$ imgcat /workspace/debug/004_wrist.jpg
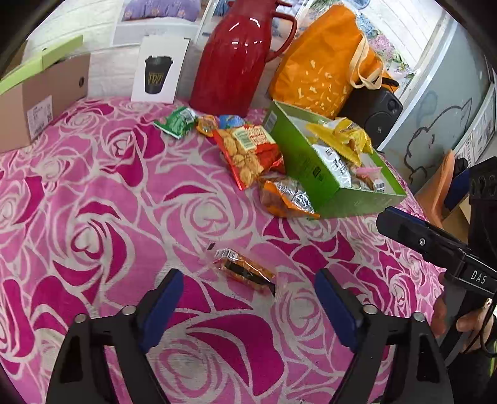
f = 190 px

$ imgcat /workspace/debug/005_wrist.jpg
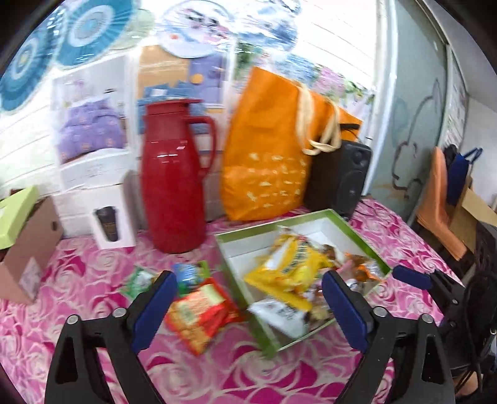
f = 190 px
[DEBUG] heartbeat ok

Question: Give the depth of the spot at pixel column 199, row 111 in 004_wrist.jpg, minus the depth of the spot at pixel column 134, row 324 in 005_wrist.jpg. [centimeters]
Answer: 27.0 cm.

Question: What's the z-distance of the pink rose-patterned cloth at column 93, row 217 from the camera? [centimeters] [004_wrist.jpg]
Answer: 13.7 cm.

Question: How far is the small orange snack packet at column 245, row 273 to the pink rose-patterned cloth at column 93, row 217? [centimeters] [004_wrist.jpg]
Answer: 15.2 cm.

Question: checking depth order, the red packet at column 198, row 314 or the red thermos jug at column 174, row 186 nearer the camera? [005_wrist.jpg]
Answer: The red packet.

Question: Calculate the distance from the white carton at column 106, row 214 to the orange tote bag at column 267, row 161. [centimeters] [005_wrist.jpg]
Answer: 35.4 cm.

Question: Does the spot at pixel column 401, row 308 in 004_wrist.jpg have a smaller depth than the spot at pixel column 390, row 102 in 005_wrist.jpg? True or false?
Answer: True.

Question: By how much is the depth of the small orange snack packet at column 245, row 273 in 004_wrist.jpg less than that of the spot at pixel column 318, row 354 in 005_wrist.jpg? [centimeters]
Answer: 7.4 cm.

